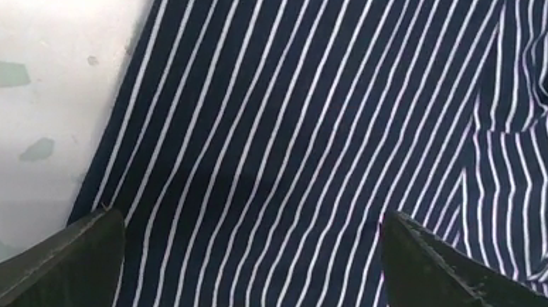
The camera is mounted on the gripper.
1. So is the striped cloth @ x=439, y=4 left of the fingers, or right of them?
I'm going with right.
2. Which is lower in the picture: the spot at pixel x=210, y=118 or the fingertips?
The fingertips are lower in the picture.
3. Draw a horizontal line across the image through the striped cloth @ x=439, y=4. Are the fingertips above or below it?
In the image, the fingertips are below the striped cloth @ x=439, y=4.
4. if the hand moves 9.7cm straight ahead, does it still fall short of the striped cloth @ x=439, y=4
No.
